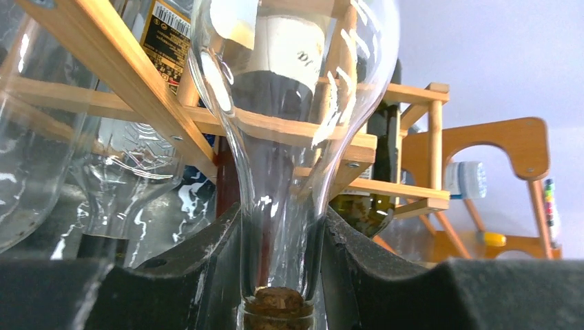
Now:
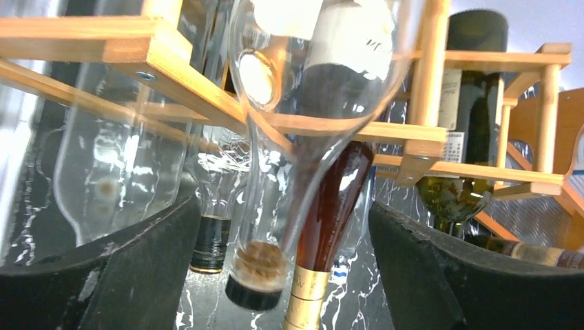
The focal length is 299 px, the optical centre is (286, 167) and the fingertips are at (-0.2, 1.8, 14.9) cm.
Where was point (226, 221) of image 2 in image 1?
[123, 240]
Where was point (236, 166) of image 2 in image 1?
[142, 171]
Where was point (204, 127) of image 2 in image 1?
[102, 121]
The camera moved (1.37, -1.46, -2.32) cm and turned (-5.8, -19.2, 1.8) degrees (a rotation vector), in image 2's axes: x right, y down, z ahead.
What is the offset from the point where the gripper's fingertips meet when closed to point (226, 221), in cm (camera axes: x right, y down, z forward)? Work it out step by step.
In image 1: (123, 240)
Lens distortion: small, but the parallax is too slight for a reliable depth
Estimated depth ≈ 25.5 cm
Right of the camera = (x − centre x) × depth / focal length = (226 − 286) × 25.5 / 299 = -5.1 cm
Down from the camera = (y − centre y) × depth / focal length = (221 − 167) × 25.5 / 299 = 4.6 cm
Offset = (right, down, depth) − fingertips = (-5.1, 4.6, 25.5) − (-0.2, 1.8, 14.9) = (-4.9, 2.8, 10.6) cm
Between the fingers? no
